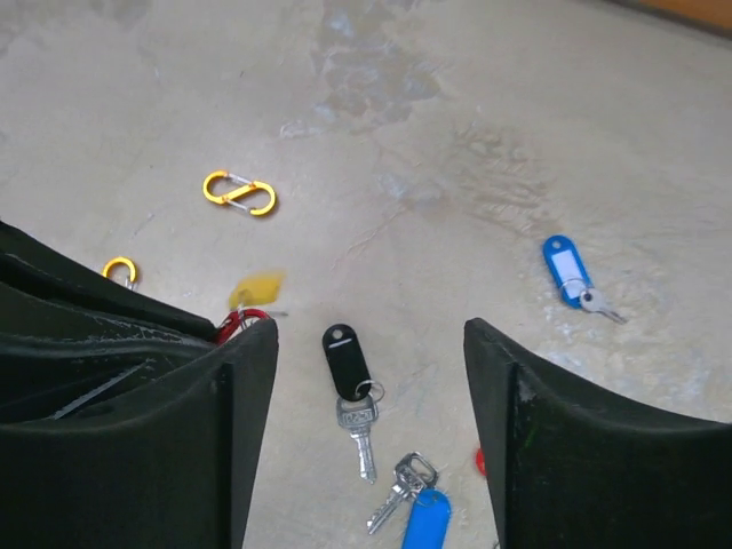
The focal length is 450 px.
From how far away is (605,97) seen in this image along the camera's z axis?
0.311 metres

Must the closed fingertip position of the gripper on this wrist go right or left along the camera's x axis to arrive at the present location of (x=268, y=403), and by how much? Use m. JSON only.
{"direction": "left", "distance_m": 0.031}

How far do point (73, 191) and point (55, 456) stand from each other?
1.063 ft

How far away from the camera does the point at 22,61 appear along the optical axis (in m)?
0.331

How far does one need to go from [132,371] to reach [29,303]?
0.143ft

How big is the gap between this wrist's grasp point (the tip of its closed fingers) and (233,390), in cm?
5.6

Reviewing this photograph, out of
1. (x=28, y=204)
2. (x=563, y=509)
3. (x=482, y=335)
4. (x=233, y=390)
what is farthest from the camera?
(x=28, y=204)

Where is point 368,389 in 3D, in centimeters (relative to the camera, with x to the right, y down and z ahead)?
(-0.3, 6.6, 27.2)

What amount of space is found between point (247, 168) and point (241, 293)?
8.7 cm

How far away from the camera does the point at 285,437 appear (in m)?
0.273

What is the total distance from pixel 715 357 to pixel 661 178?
11.9cm

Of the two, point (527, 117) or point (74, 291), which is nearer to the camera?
point (74, 291)

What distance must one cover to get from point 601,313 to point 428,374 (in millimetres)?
116

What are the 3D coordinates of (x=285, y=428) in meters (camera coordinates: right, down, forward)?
(-0.054, 0.090, 0.274)

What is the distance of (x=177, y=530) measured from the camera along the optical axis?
0.078 metres

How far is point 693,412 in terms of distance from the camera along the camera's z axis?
0.880 feet

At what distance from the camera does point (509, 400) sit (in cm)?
10.2

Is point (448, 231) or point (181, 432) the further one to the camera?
point (448, 231)

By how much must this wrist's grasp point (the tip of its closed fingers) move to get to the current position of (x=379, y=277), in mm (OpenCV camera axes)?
(5, -18, 141)

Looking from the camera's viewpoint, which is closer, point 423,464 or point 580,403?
point 580,403

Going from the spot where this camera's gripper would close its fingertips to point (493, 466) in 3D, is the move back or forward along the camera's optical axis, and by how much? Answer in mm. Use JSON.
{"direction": "back", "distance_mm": 34}

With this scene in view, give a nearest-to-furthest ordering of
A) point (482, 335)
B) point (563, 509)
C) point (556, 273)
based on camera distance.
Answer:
point (563, 509) < point (482, 335) < point (556, 273)

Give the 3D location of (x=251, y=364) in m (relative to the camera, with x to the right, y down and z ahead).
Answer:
(-0.032, 0.022, 0.118)

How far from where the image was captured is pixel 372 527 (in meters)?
0.261

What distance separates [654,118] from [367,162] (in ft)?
0.659

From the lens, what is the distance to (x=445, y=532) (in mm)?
257

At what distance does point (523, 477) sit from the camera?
9.3 cm
